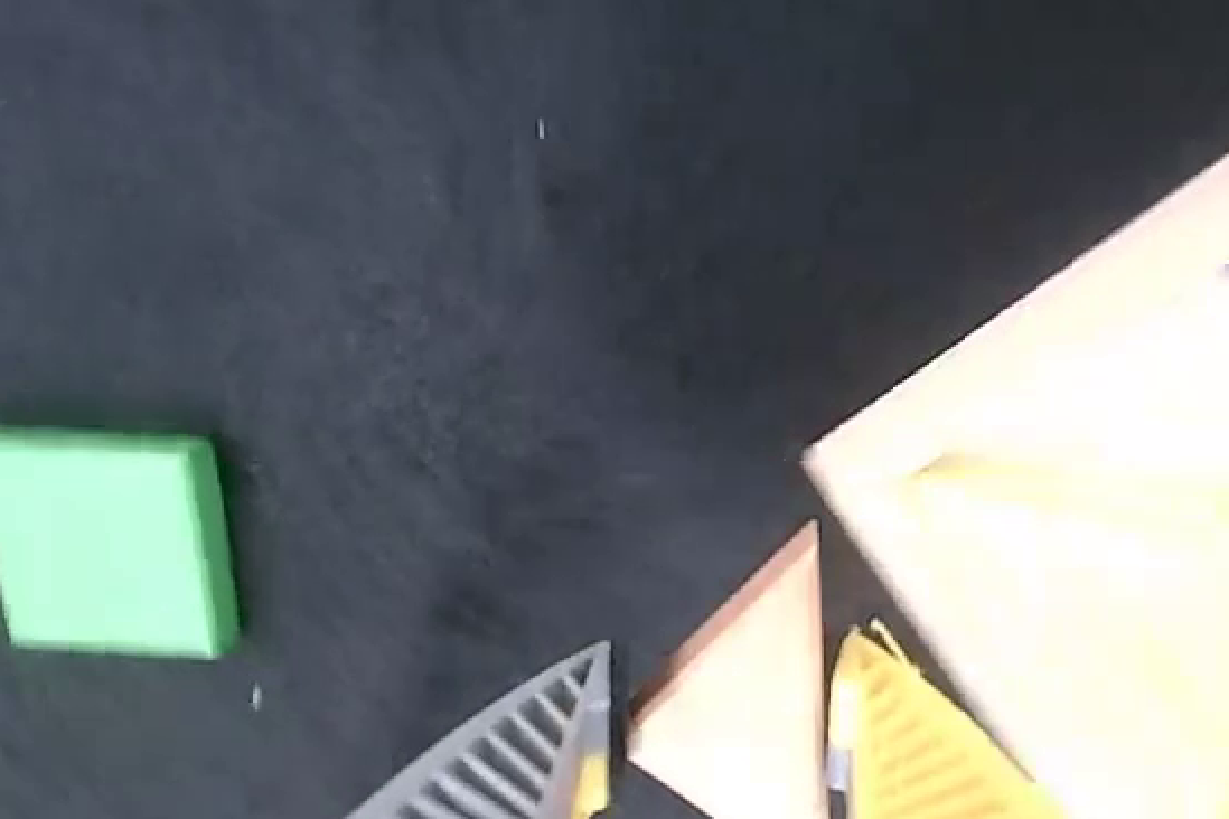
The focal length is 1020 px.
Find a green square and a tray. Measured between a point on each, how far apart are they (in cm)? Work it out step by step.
Green square: at (110, 544), depth ≈ 15.7 cm
Tray: at (1073, 289), depth ≈ 14.5 cm
Gap across the image ≈ 14.8 cm
Depth gap = 15.7 − 14.5 = 1.2 cm
Distance = √(gap across the image² + depth gap²) = √(14.8² + 1.2²) = 14.8 cm
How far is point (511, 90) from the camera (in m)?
0.14
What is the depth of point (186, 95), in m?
0.14
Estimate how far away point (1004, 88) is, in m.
0.14
